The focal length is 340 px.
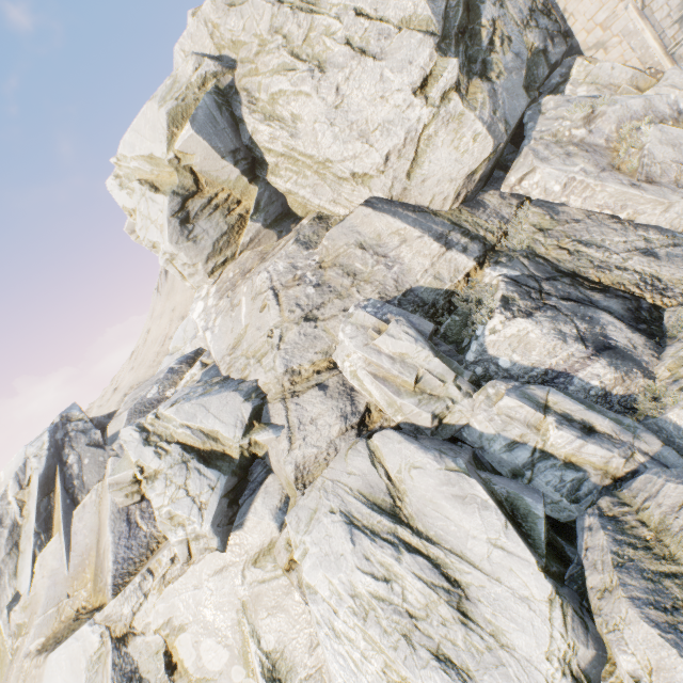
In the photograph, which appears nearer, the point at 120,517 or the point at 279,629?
the point at 279,629

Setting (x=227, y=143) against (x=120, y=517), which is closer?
(x=120, y=517)

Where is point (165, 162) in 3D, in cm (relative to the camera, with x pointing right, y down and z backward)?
(-786, -800, -1529)

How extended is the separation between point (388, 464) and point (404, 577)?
2361 millimetres

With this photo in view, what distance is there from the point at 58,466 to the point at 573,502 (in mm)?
17429

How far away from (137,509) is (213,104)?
1588 centimetres

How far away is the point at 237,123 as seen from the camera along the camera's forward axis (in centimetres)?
1505

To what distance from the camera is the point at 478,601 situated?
224 inches

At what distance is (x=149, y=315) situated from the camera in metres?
62.0

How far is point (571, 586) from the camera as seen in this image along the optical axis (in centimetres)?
578

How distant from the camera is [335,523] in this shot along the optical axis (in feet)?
25.2

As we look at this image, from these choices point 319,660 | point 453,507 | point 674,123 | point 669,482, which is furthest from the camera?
point 674,123

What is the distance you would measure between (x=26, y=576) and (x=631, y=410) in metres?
19.1

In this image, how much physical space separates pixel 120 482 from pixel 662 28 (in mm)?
25492

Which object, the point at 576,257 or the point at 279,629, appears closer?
the point at 279,629

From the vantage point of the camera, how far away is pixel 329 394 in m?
10.2

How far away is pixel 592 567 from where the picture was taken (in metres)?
5.25

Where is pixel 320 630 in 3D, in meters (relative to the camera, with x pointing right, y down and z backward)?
(-0.41, 5.64, -6.68)

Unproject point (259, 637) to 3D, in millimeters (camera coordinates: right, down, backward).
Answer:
(-1890, 6856, -7906)

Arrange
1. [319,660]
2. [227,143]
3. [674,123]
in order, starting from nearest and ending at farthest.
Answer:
[319,660], [674,123], [227,143]

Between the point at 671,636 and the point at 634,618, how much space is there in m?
0.34

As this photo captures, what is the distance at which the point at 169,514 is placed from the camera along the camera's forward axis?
9.60 meters

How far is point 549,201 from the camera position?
40.0 ft
